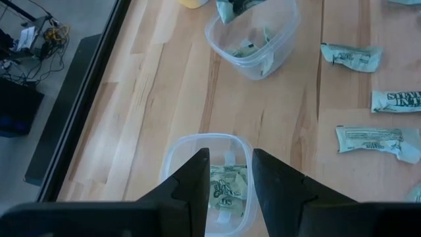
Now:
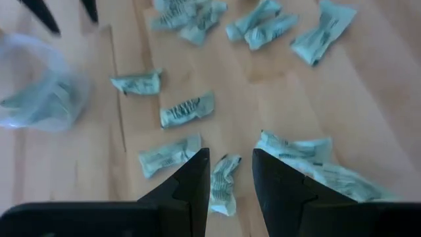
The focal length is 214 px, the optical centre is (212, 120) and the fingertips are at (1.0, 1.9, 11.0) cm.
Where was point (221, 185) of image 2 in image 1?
out of view
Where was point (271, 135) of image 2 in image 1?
out of view
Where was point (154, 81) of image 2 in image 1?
[374, 59]
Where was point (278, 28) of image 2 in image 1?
out of view
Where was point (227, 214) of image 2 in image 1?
out of view
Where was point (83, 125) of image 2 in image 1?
[277, 82]
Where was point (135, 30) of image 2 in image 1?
[355, 1]
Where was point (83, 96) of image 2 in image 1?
[284, 56]
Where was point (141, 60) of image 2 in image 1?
[356, 34]
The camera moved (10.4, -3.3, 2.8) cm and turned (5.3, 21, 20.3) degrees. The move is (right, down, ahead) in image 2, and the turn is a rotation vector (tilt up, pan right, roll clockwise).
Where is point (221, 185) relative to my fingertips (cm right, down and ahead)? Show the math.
Same point in image 1: out of view, so can't triangulate
Depth ≈ 17.0 cm
Right of the camera = (x - centre x) * depth / focal length = (221 - 212) * 17.0 / 214 = 0.7 cm
Down from the camera = (y - centre y) * depth / focal length = (185 - 120) * 17.0 / 214 = 5.2 cm
From the fingertips = (right, down, depth) - fingertips = (0.7, 5.2, 17.0) - (1.0, 1.9, 11.0) = (-0.3, 3.3, 6.0) cm
Would closing now pinch that exact spot? no
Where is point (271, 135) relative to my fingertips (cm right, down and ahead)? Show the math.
Same point in image 1: out of view, so can't triangulate
Depth ≈ 16.9 cm
Right of the camera = (x - centre x) * depth / focal length = (271 - 212) * 16.9 / 214 = 4.7 cm
Down from the camera = (y - centre y) * depth / focal length = (135 - 120) * 16.9 / 214 = 1.2 cm
From the fingertips = (right, down, depth) - fingertips = (4.7, 1.2, 16.9) - (1.0, 1.9, 11.0) = (3.7, -0.7, 5.9) cm
Would closing now pinch that exact spot? no
